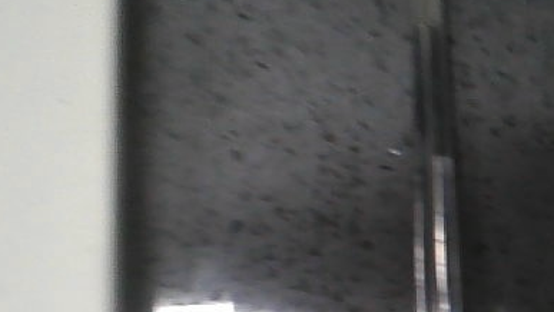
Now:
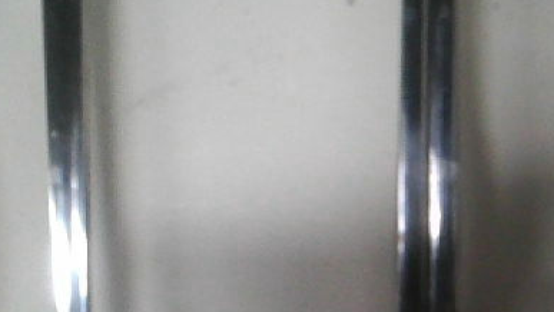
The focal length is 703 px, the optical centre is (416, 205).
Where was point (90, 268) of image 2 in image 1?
out of view
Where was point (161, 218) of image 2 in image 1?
out of view
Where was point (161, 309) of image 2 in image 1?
out of view
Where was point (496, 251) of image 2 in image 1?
out of view
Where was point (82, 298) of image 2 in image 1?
out of view
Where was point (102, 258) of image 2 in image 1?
out of view
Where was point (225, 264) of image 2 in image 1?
out of view
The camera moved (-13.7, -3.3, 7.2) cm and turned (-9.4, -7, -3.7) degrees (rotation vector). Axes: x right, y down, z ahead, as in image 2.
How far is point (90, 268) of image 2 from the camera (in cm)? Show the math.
Same point in image 1: out of view, so can't triangulate
Estimated depth ~ 13.6 cm
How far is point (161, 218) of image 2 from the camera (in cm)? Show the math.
Same point in image 1: out of view, so can't triangulate
Estimated depth ~ 13.2 cm
